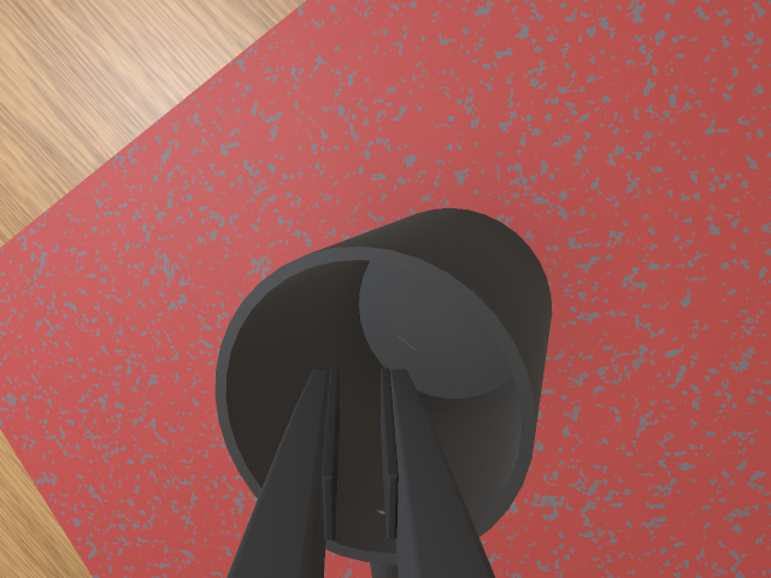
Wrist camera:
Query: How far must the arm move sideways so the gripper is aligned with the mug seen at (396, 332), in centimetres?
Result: right by 1.4 cm
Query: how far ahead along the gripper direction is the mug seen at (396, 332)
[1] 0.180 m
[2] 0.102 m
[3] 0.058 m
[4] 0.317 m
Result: [2]
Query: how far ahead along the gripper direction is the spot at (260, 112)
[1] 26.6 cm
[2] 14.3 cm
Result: [2]
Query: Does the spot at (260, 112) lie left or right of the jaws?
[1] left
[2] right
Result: [1]
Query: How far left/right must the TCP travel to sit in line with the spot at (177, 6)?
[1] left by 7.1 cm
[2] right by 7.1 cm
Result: [1]
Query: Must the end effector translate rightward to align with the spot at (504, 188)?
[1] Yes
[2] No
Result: [1]
